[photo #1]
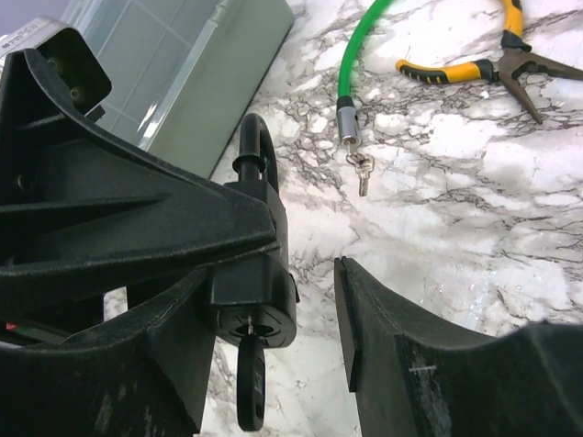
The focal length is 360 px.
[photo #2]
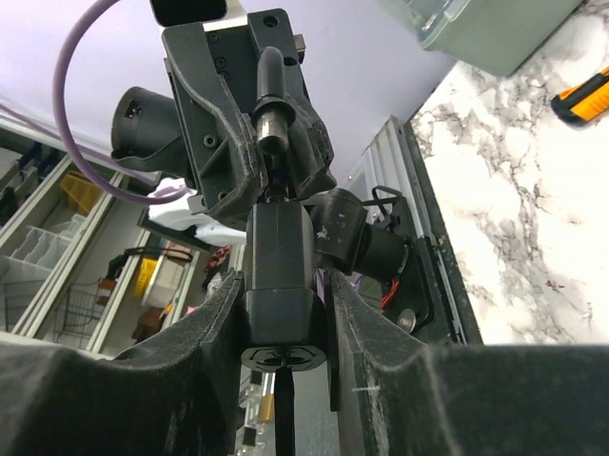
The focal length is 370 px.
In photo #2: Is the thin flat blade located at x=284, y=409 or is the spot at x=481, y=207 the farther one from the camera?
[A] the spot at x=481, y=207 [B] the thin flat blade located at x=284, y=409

[A]

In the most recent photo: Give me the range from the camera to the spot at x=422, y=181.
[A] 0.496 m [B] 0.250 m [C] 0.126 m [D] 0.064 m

[A]

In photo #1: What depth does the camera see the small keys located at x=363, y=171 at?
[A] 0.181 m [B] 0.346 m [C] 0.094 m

[B]

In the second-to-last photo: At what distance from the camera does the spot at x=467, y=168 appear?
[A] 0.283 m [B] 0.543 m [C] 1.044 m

[A]

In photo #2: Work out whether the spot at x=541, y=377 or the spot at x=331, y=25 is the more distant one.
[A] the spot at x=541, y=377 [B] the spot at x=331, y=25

[B]

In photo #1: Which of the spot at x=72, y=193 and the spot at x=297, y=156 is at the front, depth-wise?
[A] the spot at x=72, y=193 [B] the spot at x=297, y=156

[A]

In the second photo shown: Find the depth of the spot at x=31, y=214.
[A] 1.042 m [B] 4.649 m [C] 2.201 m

[C]

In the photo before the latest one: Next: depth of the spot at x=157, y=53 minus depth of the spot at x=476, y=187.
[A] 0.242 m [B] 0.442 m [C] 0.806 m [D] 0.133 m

[D]

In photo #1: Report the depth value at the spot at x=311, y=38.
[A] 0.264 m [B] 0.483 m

[B]

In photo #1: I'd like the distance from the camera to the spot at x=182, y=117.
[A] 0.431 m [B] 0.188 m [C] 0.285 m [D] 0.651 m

[A]

